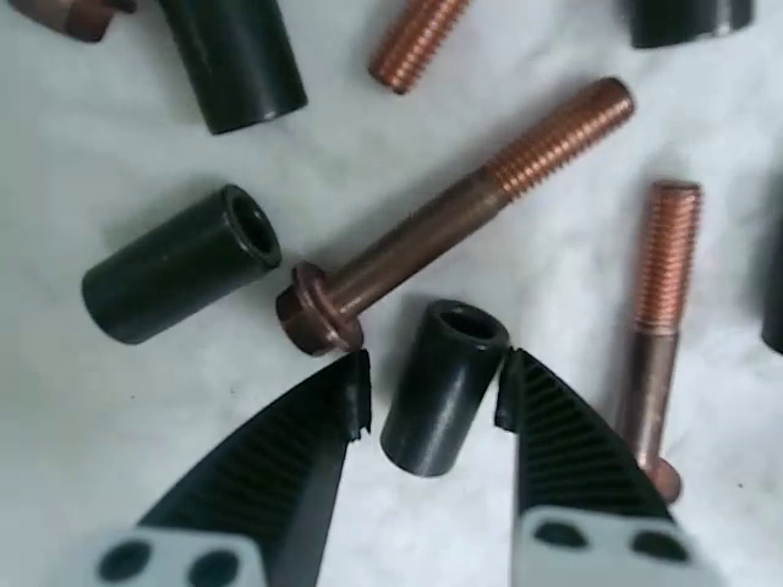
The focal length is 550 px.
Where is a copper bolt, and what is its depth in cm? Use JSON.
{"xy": [460, 214], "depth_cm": 9.9}
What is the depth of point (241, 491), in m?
0.089
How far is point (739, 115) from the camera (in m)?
0.100
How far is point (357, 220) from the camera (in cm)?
11.0
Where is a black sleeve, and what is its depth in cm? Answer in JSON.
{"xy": [443, 367], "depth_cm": 10.8}
